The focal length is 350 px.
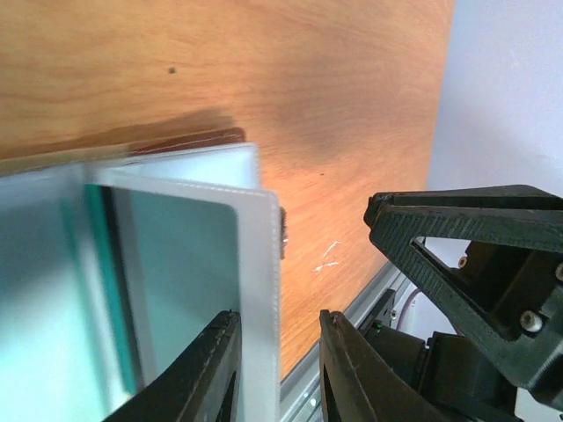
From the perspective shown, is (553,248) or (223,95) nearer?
(553,248)

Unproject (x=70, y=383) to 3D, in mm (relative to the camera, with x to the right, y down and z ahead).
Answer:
(-66, 56, 109)

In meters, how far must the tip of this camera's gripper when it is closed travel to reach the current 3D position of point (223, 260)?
0.03

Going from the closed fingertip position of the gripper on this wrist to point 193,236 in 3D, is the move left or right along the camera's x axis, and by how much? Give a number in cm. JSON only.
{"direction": "left", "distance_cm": 2.4}

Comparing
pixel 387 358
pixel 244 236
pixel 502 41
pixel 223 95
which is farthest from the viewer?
pixel 502 41

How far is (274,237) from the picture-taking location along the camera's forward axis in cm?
8.2

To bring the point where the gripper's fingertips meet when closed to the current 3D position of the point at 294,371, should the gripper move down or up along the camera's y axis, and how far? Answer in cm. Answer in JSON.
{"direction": "down", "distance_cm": 9.8}

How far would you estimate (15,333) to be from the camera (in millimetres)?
93

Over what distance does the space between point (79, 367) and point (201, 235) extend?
64 millimetres

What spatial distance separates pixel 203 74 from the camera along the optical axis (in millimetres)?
140

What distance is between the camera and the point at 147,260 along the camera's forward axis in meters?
0.11

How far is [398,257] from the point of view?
13.4 cm

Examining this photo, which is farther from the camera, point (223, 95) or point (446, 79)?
point (446, 79)

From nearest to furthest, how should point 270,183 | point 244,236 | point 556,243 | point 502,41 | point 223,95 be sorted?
1. point 244,236
2. point 556,243
3. point 223,95
4. point 270,183
5. point 502,41

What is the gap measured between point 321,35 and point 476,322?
17.7 cm

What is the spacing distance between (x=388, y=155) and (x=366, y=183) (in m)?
0.06

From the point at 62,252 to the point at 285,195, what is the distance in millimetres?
132

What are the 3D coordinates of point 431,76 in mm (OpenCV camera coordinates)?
(209, -180, 467)

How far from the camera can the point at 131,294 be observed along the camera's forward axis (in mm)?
118

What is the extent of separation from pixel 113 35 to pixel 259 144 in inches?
3.41

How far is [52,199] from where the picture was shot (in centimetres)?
9.3

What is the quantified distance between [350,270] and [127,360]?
0.828 ft

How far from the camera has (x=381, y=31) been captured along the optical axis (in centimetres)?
28.8

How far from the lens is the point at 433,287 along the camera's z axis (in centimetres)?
13.1

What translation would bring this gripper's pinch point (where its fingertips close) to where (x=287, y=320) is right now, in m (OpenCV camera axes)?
(0.006, 0.047, 0.152)

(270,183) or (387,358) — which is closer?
(270,183)

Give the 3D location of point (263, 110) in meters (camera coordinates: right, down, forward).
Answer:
(-0.008, -0.051, 0.177)
